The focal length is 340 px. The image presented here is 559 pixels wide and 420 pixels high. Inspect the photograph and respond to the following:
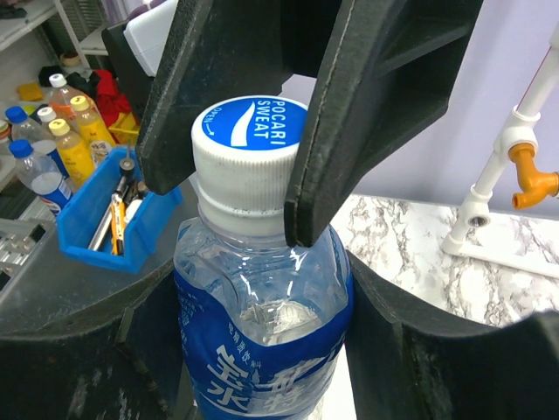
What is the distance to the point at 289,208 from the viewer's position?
0.07m

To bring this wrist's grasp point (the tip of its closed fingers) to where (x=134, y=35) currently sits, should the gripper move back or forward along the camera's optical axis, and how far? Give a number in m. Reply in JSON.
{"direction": "forward", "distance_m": 0.166}

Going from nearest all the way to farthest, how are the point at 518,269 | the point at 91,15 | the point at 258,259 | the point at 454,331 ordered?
the point at 454,331, the point at 258,259, the point at 518,269, the point at 91,15

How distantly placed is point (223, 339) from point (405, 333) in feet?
0.17

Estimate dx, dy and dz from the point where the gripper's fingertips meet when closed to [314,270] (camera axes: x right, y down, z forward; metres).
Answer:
(0.015, -0.003, -0.053)

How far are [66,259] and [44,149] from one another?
0.23m

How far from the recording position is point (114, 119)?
197.0 centimetres

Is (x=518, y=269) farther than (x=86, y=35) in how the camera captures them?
No

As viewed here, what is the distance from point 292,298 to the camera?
93mm

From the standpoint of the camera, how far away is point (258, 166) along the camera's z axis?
0.07 m

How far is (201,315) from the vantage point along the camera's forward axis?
96 millimetres

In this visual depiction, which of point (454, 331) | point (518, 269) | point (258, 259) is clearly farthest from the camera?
point (518, 269)

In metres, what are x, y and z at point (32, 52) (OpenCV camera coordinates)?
(-1.700, -1.086, 2.306)

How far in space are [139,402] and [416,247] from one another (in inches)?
27.17

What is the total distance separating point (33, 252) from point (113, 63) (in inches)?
21.61

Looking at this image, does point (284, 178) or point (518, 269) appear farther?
point (518, 269)

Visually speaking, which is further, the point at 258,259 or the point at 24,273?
the point at 24,273

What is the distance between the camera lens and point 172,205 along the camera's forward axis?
0.75 metres

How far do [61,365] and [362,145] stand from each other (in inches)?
3.09

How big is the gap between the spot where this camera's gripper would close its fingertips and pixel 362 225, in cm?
61.7

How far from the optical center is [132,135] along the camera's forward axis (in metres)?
1.94

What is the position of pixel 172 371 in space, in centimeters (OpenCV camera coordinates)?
(-3.5, 5.0, 10.8)

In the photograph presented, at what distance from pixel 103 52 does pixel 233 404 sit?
8.580 feet

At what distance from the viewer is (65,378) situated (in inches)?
2.27

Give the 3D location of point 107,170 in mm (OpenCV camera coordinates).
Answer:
(-365, -89, 713)

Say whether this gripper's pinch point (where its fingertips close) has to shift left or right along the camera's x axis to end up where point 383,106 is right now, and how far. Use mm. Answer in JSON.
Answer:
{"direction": "right", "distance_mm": 35}

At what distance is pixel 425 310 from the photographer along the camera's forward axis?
0.262 feet
